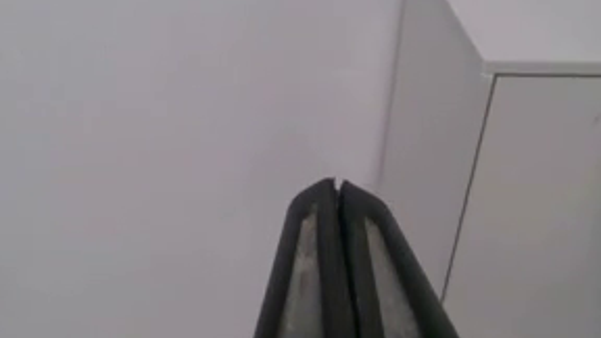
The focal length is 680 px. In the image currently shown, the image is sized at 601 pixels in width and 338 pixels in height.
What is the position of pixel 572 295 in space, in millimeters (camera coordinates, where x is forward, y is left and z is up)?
(594, -238, -111)

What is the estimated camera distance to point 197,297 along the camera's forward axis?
3.089ft

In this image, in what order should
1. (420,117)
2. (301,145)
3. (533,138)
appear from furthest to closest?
(301,145) → (420,117) → (533,138)

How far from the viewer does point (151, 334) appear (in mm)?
980

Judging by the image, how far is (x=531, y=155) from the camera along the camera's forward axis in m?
0.495

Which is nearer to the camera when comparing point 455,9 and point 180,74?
point 455,9

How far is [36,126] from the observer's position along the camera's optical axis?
77.2 centimetres

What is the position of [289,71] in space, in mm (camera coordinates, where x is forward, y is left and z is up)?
(757, 13, 104)

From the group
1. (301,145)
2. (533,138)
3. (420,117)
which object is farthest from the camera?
(301,145)

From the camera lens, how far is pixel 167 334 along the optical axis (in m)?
0.982

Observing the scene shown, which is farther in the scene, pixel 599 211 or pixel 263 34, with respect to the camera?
pixel 263 34

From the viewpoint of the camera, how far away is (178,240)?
88.2 centimetres

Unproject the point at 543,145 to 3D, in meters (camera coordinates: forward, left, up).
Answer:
(0.492, -0.173, 0.016)

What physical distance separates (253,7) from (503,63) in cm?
32.8

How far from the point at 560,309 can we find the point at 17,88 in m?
0.599

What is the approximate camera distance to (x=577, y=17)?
53.2cm

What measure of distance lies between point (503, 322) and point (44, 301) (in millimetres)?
630

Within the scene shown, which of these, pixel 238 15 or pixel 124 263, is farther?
pixel 124 263

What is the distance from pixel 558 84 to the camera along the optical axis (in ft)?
1.533

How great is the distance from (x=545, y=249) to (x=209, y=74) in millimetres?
397

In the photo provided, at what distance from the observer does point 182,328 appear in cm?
97.6

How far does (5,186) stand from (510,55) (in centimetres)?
61.6

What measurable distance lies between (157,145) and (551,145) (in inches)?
18.17
